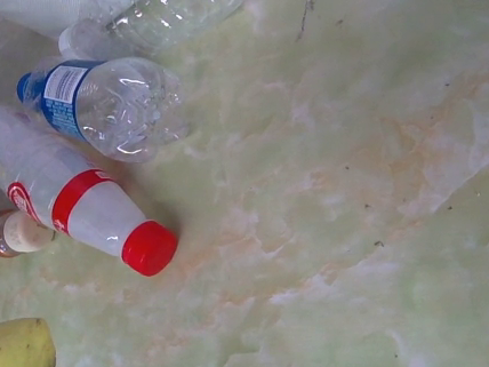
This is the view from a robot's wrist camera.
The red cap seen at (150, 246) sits 183 millimetres from the gripper's fingertips.
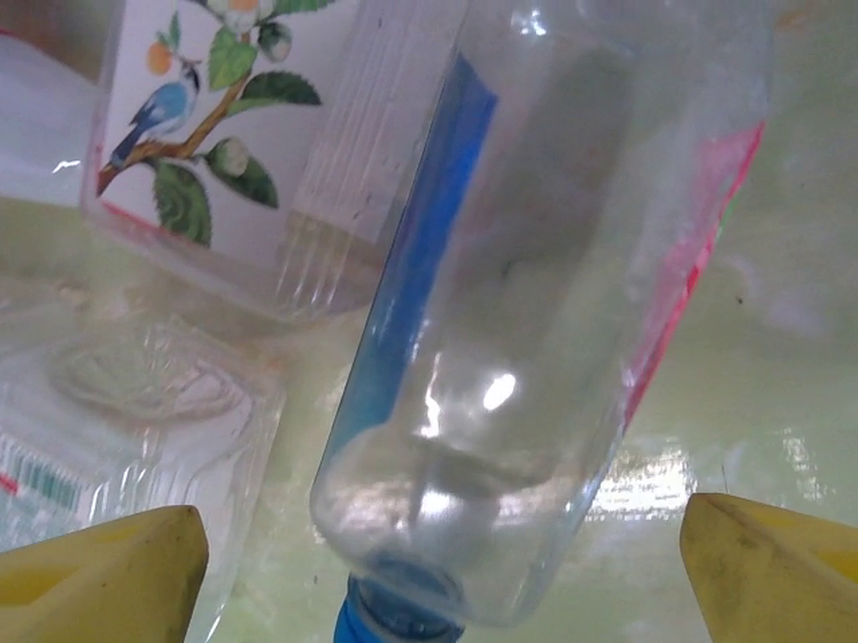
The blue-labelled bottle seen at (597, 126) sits 95 millimetres from the gripper's fingertips.
